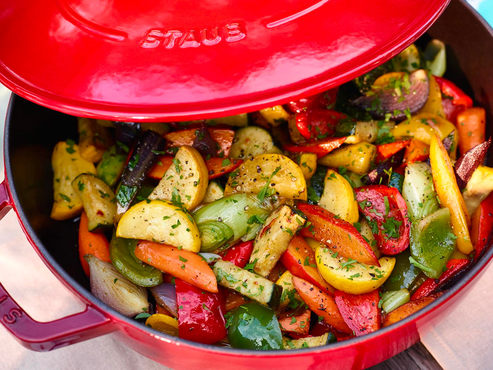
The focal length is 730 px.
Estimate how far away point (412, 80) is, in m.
0.449
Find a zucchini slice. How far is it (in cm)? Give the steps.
Pixel: (65, 177)
Edge pixels: (64, 219), (69, 140)
Apparent size = √((69 - 64)² + (219 - 140)²) = 79 px
True size ≈ 4.7 cm
Distance from the camera = focal length · true size / apparent size = 730 · 4.7 / 79 = 43.4 cm
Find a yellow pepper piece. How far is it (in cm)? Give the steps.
Pixel: (449, 193)
Edge pixels: (432, 136), (467, 253)
Apparent size = √((467 - 432)² + (253 - 136)²) = 122 px
True size ≈ 6.8 cm
Distance from the camera = focal length · true size / apparent size = 730 · 6.8 / 122 = 40.7 cm
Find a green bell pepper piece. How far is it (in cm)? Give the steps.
Pixel: (432, 241)
Edge pixels: (429, 277), (435, 210)
Apparent size = √((435 - 429)² + (277 - 210)²) = 67 px
True size ≈ 3.6 cm
Distance from the camera = focal length · true size / apparent size = 730 · 3.6 / 67 = 39.2 cm
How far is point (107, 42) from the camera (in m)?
0.342
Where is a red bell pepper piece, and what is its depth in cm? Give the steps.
Pixel: (210, 166)
Edge pixels: (148, 171), (243, 161)
Apparent size = √((243 - 148)² + (171 - 161)²) = 96 px
True size ≈ 5.5 cm
Distance from the camera = focal length · true size / apparent size = 730 · 5.5 / 96 = 41.8 cm
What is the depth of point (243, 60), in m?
0.334
